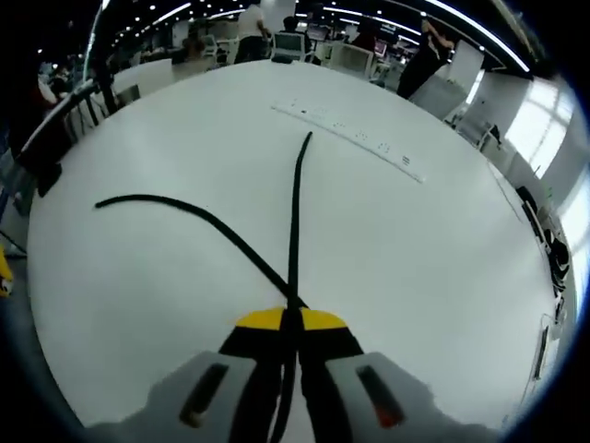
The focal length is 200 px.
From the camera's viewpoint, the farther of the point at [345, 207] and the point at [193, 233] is the point at [345, 207].
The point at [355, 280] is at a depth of 15.1 cm.
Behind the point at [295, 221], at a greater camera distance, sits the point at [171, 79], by 111.1 cm.
